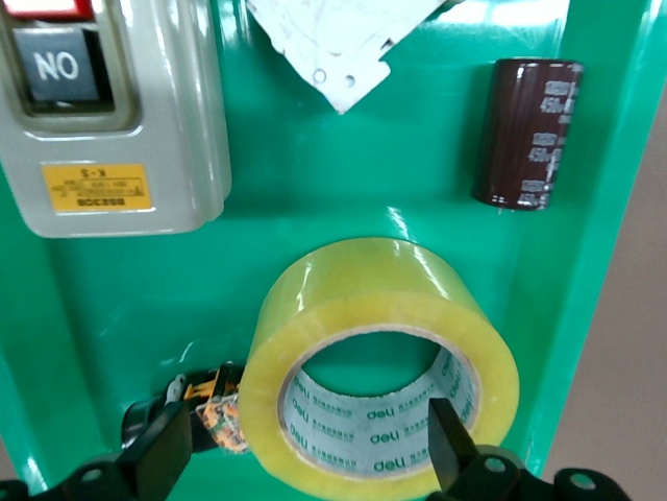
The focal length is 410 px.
| the surface at x=361, y=367 distance from viewpoint (mm) | 214 |
| the surface at x=216, y=100 depth from viewpoint (mm) | 144 |
| closest between the surface at x=290, y=427 and the surface at x=602, y=430 | surface at x=290, y=427 |
| the surface at x=215, y=420 depth (mm) | 191 |
| depth gap the surface at x=63, y=358 vs the surface at x=16, y=294 (mm) | 26 |
